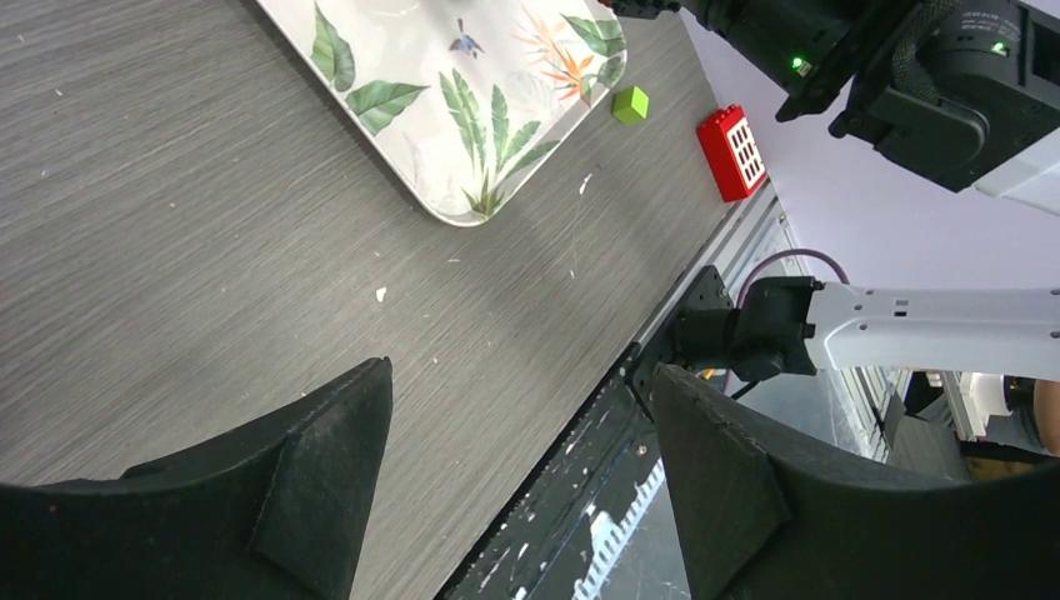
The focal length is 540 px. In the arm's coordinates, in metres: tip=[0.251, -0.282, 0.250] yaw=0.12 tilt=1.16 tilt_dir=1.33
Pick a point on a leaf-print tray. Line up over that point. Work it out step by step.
Leaf-print tray: at (469, 80)
Where the gripper would land: (283, 379)
Gap right in the image ≈ 0.119 m
Gap up in the image ≈ 0.234 m
Image right, in the arm's axes = (cos(yaw), sin(yaw)) = (cos(0.12), sin(0.12)) = (0.993, 0.120)
Image up, in the arm's axes = (-sin(yaw), cos(yaw)) = (-0.120, 0.993)
Move = gap right × image right + gap up × image up = 0.119 × (0.993, 0.120) + 0.234 × (-0.120, 0.993) = (0.090, 0.247) m
Target = tip + move = (0.251, -0.282) + (0.090, 0.247) = (0.341, -0.035) m
Length of the move = √(0.090² + 0.247²) = 0.263 m
Lined up before the move (within 0.02 m)? 0.263 ≥ 0.02, so no
